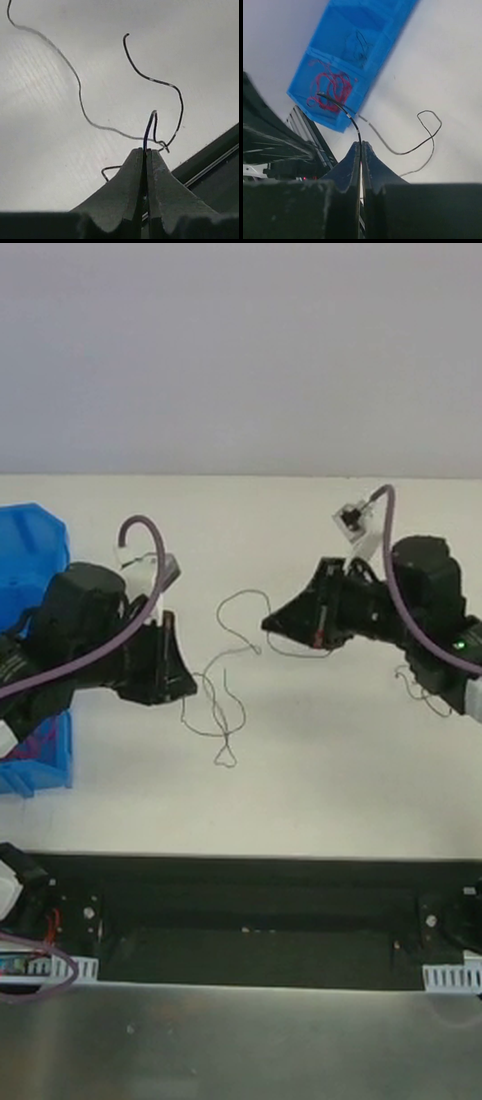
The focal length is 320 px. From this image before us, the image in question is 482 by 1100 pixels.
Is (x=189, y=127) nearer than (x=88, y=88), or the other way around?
(x=88, y=88)

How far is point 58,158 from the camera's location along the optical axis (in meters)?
0.357

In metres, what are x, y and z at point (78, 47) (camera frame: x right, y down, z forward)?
(-0.044, -0.076, 0.346)

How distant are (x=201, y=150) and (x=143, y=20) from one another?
0.604ft

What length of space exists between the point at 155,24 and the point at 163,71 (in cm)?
5.5

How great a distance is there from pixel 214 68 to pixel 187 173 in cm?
14.4

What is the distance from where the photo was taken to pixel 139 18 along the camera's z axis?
0.365 metres

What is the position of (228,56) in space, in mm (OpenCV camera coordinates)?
(146, -85, 422)

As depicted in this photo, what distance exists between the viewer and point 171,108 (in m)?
0.398

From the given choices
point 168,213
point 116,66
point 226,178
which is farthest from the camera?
point 226,178

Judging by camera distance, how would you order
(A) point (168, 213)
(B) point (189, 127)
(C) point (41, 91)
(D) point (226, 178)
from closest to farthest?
(A) point (168, 213), (C) point (41, 91), (B) point (189, 127), (D) point (226, 178)

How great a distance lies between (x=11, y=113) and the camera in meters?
0.332

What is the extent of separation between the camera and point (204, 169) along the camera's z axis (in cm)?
43.0

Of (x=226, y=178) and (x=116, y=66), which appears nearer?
(x=116, y=66)

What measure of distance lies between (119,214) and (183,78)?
0.342 metres

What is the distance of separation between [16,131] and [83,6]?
147 millimetres

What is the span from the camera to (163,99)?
39.3cm

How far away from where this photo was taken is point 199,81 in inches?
16.12

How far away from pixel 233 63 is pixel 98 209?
395mm

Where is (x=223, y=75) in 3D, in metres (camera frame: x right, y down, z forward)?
(0.140, -0.060, 0.423)

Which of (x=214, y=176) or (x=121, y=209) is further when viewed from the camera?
(x=214, y=176)

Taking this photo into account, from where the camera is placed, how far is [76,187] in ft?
1.209

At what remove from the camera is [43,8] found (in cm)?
32.8
